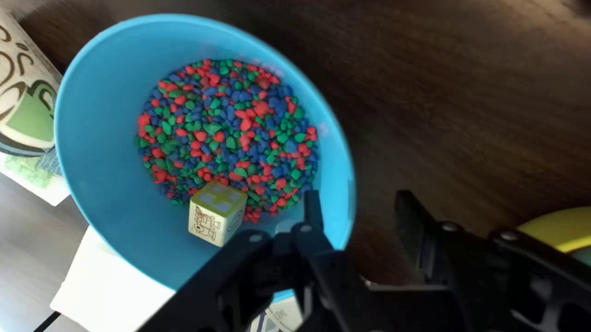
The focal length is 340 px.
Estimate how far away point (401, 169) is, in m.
0.225
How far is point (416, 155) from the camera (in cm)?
21.8
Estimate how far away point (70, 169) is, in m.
0.206
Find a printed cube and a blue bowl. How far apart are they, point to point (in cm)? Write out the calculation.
Printed cube: pixel (216, 213), depth ≈ 22.0 cm
Blue bowl: pixel (101, 115), depth ≈ 21.0 cm
Difference across the image ≈ 9.2 cm
Depth difference = 22.0 - 21.0 = 1.0 cm
Straight-line distance = √(difference across the image² + depth difference²) = √(9.2² + 1.0²) = 9.3 cm
